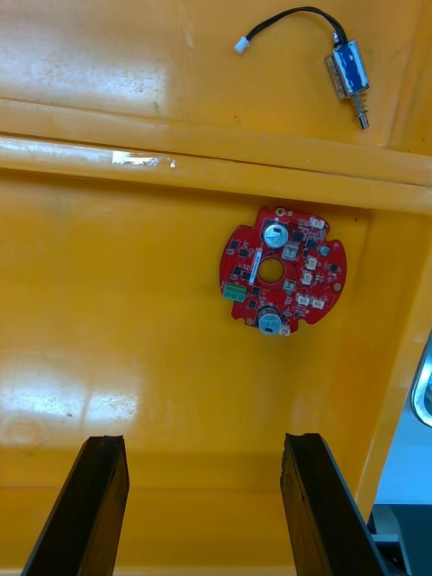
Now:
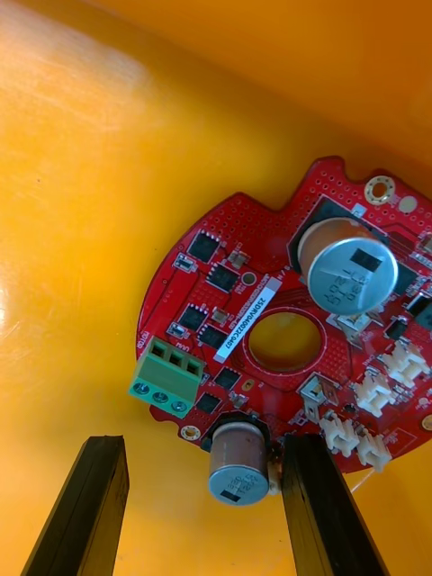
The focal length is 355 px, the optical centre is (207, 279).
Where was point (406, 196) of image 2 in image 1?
[288, 211]
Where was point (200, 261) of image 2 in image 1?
[234, 249]
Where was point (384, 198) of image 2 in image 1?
[282, 213]
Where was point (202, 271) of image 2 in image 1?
[235, 252]
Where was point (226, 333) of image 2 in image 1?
[250, 272]
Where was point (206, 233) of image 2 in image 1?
[233, 240]
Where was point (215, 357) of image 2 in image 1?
[249, 283]
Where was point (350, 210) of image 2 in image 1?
[274, 220]
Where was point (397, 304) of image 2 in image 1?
[301, 244]
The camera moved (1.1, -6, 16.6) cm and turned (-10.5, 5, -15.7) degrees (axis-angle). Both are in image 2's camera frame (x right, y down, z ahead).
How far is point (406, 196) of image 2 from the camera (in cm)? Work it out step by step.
Match in image 1: (288, 211)
Lens distortion: small
With the camera's turn undone = (288, 211) rotated by (10.5, -5, 15.7) degrees = (284, 165)
Disparity in x = 284 - 406 = -122 px
Pixels from centre = 284 - 207 = 77 px
Depth = (focal length * move right - pixels from centre * move ahead) / disparity = (355 * 1.1 - 77 * 16.6) / (-122) = (390.5 - 1278.2) / (-122) = -887.7 / (-122) = 7.3 cm
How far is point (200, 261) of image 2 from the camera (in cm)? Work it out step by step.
Match in image 1: (234, 249)
Lens distortion: small
With the camera's turn undone = (234, 249) rotated by (10.5, -5, 15.7) degrees = (220, 187)
Disparity in y = 187 - 261 = -74 px
Pixels from centre = 187 - 279 = -92 px
Depth = (focal length * move down - pixels from centre * move ahead) / disparity = (355 * (-6) - (-92) * 16.6) / (-74) = (-2130 - (-1527.2)) / (-74) = -602.8 / (-74) = 8.1 cm
